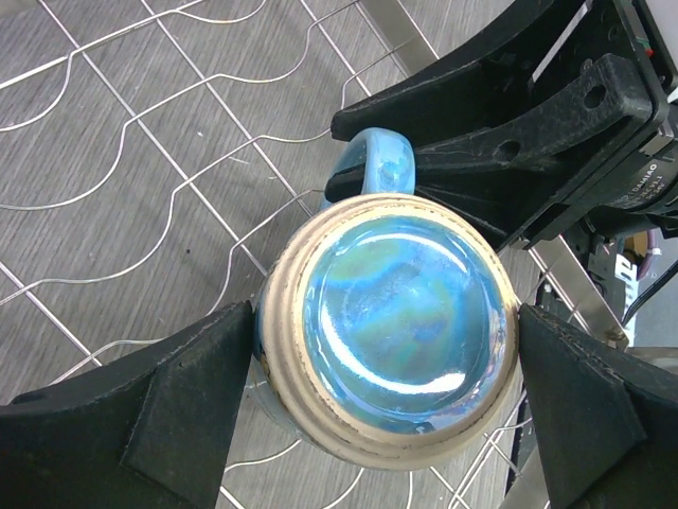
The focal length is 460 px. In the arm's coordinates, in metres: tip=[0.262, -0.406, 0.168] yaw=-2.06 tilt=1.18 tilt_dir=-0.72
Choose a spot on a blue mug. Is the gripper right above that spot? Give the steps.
Blue mug: pixel (389, 304)
Spot straight below the gripper: (383, 312)
Gap right in the picture ≈ -0.005 m
Gap up in the picture ≈ 0.001 m
Picture right, in the arm's axes = (cos(yaw), sin(yaw)) = (cos(-2.06), sin(-2.06)) = (-0.470, -0.883)
Picture up, in the arm's axes = (-sin(yaw), cos(yaw)) = (0.883, -0.470)
Move = gap right × picture right + gap up × picture up = -0.005 × (-0.470, -0.883) + 0.001 × (0.883, -0.470) = (0.003, 0.004) m
New position = tip + move = (0.262, -0.406) + (0.003, 0.004) = (0.265, -0.402) m
Distance to move = √(0.003² + 0.004²) = 0.005 m
Lined up (within 0.02 m)? 0.005 < 0.02, so yes
